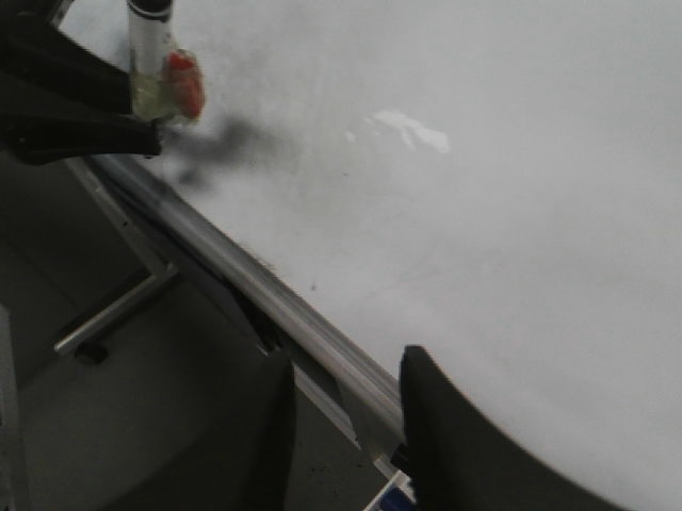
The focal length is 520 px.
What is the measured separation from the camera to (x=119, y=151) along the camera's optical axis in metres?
0.256

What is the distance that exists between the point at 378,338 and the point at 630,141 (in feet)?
0.415

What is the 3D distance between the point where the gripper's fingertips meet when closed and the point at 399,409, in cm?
11.6

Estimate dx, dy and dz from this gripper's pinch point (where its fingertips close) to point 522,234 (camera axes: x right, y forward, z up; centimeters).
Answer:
(6.4, 7.4, 3.5)

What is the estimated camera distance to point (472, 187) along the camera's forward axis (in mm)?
203

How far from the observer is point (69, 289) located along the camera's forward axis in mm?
1308

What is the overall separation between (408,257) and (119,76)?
156 millimetres

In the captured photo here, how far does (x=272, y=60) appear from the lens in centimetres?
27.0

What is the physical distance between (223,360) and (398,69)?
3.982ft

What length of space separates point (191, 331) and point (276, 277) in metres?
1.207

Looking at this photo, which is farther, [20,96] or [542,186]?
[20,96]

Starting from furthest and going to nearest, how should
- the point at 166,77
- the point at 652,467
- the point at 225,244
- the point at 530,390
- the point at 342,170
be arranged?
1. the point at 225,244
2. the point at 342,170
3. the point at 166,77
4. the point at 530,390
5. the point at 652,467

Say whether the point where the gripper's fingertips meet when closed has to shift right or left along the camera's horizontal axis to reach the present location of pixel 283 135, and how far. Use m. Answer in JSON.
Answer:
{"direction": "left", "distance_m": 0.032}

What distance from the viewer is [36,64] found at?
240 millimetres

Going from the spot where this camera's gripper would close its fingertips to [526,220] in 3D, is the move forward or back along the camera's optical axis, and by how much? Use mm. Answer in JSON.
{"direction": "forward", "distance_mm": 73}

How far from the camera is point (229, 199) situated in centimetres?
30.0

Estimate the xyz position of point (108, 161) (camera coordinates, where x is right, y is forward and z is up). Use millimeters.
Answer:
(-170, 377, 60)

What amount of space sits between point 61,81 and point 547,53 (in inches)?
8.35

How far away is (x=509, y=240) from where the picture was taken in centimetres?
19.4

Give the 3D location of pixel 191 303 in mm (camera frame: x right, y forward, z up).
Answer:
(-426, 1447, -165)

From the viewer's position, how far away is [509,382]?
0.649ft

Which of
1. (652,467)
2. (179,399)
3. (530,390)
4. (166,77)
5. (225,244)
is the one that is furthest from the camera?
(179,399)

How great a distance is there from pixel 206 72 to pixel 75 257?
1.110 meters

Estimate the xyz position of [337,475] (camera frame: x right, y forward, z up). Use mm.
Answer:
(-17, 1113, -490)

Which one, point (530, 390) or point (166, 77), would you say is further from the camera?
point (166, 77)

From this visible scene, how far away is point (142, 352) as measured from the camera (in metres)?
1.413
